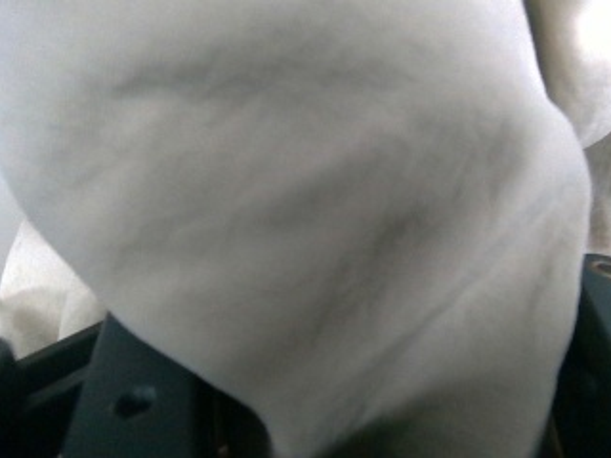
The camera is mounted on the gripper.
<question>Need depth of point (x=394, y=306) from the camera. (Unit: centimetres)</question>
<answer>6.2 centimetres, roughly.</answer>
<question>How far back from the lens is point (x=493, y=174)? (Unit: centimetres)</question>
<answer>It's about 6.2 centimetres away.</answer>
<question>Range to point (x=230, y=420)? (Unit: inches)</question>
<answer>About 2.6 inches from the camera.</answer>
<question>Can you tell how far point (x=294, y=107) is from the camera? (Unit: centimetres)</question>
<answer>It's roughly 6.3 centimetres from the lens.</answer>
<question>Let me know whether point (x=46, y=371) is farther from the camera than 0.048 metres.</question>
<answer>Yes</answer>
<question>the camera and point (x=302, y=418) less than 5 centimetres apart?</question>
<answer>No</answer>
